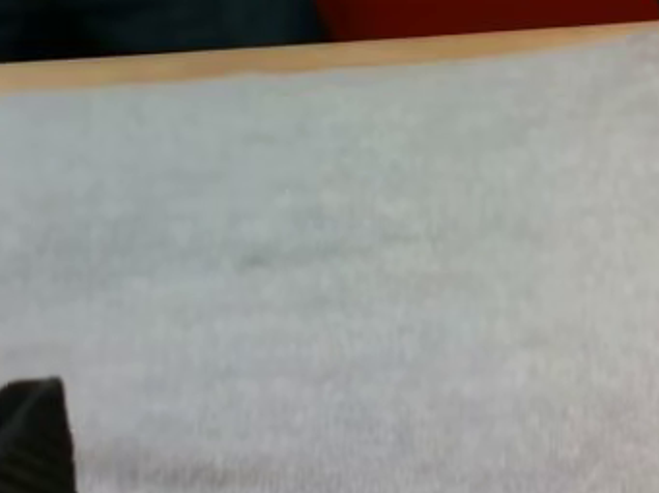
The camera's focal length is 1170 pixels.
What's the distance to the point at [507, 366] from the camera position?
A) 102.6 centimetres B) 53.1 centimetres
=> B
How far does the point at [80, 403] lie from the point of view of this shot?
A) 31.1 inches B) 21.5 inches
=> B
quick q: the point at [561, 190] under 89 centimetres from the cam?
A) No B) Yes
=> B
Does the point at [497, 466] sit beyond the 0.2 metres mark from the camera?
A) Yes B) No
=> A
